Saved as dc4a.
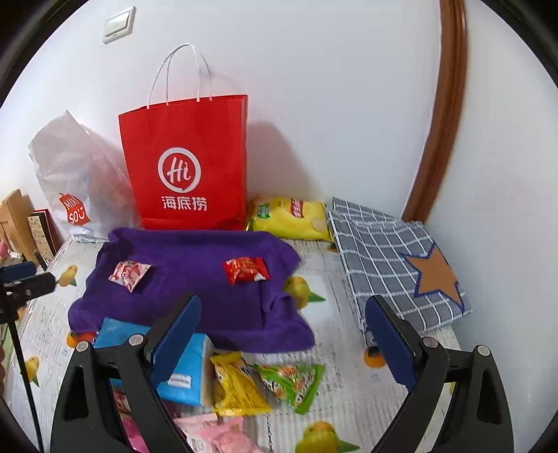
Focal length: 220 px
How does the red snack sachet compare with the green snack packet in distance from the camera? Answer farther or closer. farther
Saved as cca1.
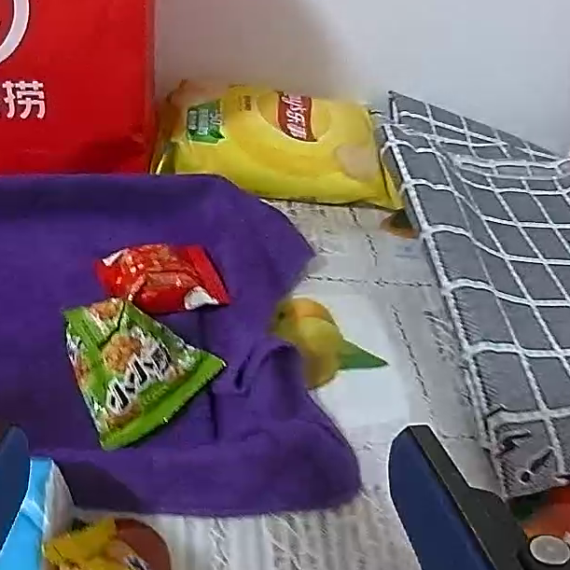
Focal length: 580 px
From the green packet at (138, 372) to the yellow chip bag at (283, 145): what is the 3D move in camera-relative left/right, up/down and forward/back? right by 8.6 cm, up by 14.1 cm and forward by 13.9 cm
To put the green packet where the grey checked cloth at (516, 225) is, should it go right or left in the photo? right
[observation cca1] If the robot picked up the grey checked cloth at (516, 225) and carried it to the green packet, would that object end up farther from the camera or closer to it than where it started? closer
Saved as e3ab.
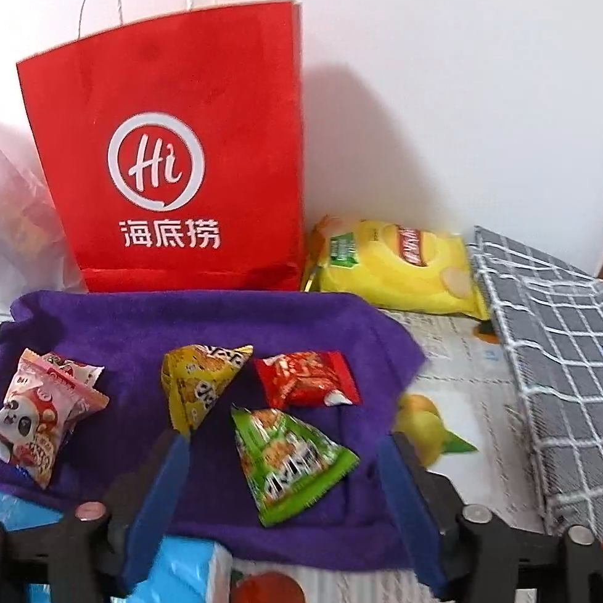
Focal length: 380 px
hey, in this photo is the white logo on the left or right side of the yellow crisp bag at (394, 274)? left
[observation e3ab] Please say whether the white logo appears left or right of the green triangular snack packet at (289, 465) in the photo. left
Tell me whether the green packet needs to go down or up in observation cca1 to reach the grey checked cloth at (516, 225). up
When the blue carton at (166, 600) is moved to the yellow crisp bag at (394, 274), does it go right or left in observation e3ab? right
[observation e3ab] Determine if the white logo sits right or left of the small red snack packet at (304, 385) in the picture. left
